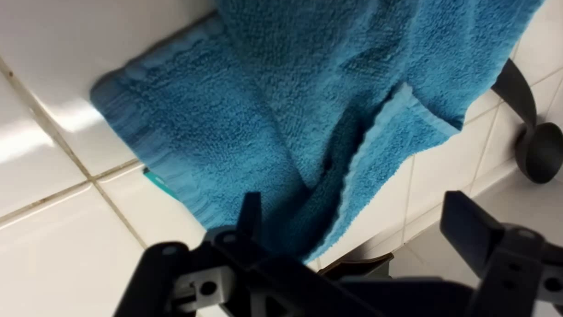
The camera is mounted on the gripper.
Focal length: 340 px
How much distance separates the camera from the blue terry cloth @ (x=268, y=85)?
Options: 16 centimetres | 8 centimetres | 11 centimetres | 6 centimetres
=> 16 centimetres
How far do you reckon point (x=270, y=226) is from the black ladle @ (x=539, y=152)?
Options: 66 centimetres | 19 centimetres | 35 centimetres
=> 35 centimetres
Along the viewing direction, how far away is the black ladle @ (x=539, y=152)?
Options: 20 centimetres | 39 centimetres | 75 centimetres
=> 39 centimetres
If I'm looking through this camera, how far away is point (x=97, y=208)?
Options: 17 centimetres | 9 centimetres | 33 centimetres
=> 17 centimetres
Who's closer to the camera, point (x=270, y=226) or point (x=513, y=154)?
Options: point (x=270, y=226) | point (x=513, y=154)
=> point (x=270, y=226)
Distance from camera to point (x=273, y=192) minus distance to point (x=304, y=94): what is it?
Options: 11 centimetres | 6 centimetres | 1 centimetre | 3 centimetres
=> 6 centimetres
